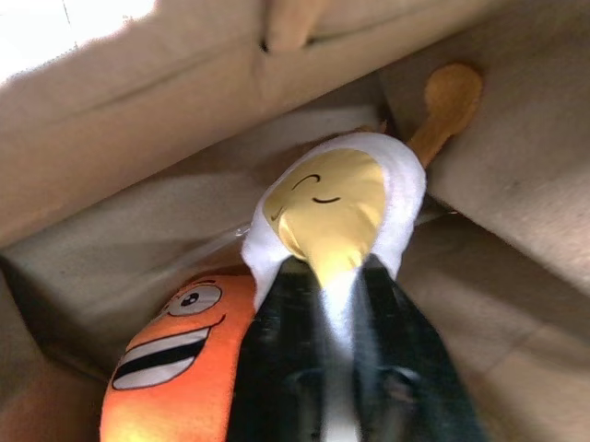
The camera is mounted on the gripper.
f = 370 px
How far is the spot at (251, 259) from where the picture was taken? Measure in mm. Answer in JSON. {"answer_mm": 100}
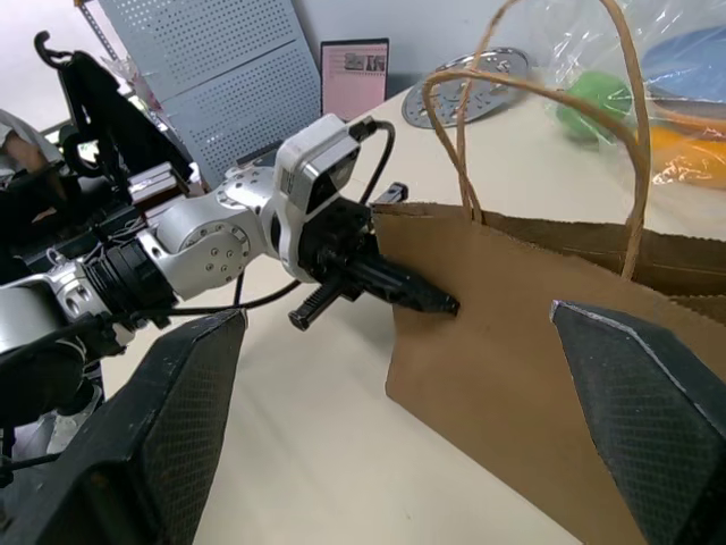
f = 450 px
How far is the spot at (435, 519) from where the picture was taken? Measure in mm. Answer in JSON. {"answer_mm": 278}
